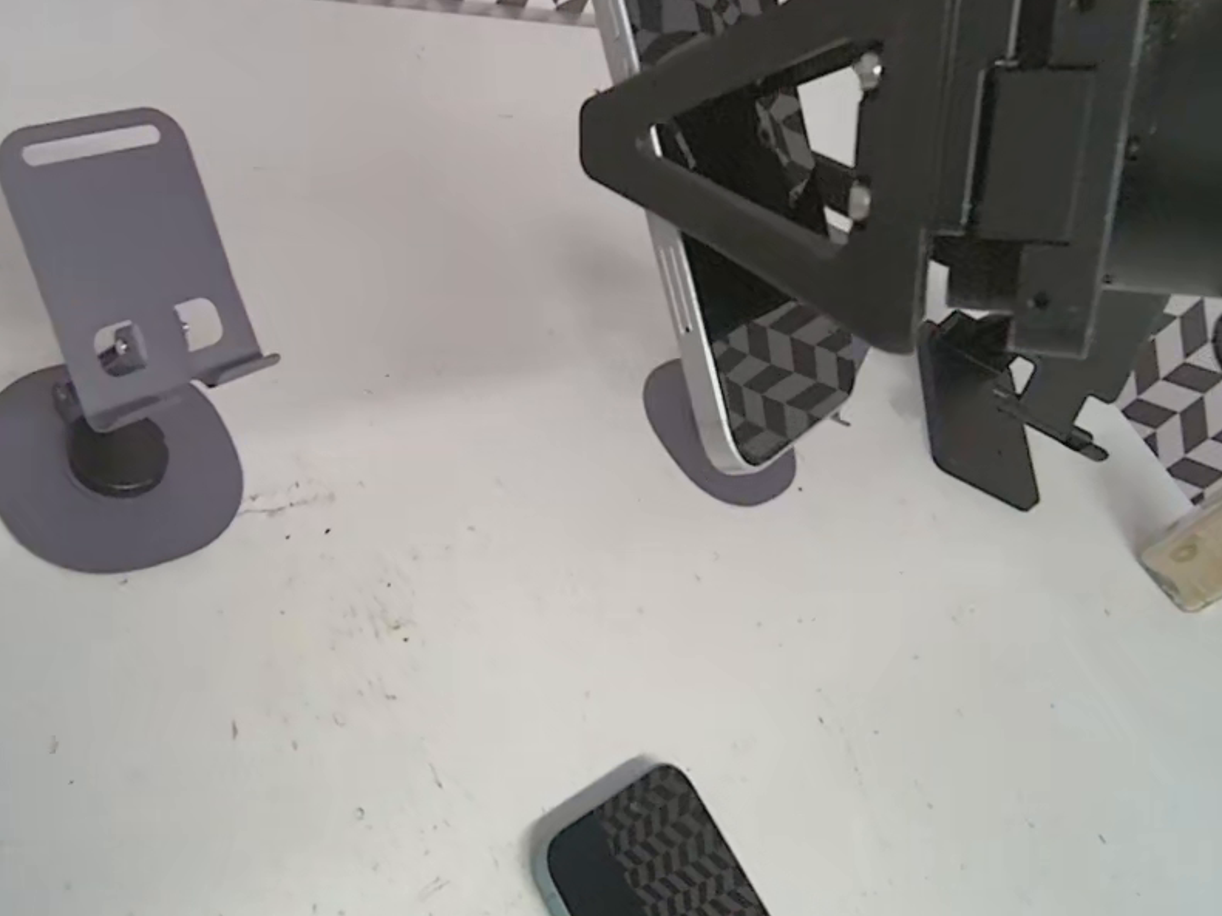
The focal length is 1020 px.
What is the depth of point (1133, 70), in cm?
17.0
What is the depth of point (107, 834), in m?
0.297
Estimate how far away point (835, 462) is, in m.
0.545
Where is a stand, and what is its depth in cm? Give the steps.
Location: (166, 323)
Edge pixels: (115, 572), (146, 110)
Span in the image = √((146 - 115)² + (572 - 110)²) = 463 px
Real span ≈ 14.1 cm
Depth = focal length · real span / span in the image = 1020 · 14.1 / 463 = 31.1 cm
